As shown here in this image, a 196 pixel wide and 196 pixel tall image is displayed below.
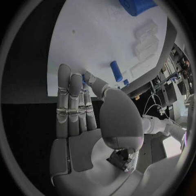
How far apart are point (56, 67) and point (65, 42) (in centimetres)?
4.5

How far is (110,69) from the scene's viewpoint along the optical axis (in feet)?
0.459

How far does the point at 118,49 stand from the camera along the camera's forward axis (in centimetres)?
8.8

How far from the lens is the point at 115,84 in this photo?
25.4 centimetres

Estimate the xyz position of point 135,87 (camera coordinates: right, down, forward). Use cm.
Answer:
(43.0, -8.7, 52.1)

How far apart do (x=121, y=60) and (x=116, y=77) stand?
4.9cm

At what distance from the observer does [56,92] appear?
160mm

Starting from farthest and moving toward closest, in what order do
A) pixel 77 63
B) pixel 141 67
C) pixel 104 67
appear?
pixel 141 67 > pixel 104 67 > pixel 77 63

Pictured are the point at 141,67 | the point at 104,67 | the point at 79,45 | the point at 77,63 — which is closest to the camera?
the point at 79,45

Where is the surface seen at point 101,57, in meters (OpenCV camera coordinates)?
(0.011, -0.062, 0.095)

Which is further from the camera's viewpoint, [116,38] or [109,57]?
[109,57]

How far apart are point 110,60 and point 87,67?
0.167 ft

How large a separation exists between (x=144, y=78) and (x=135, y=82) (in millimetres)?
83

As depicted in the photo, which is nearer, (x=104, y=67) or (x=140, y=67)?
(x=104, y=67)

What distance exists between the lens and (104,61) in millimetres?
106

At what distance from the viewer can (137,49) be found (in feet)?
0.287

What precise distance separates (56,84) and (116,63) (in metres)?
0.154

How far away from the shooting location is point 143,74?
258 millimetres

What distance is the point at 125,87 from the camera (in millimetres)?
387

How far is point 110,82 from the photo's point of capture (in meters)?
0.221

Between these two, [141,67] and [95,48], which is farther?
[141,67]

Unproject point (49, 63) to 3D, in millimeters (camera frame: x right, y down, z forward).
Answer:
(-77, -46, 66)

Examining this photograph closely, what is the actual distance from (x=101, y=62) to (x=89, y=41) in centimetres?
4.9
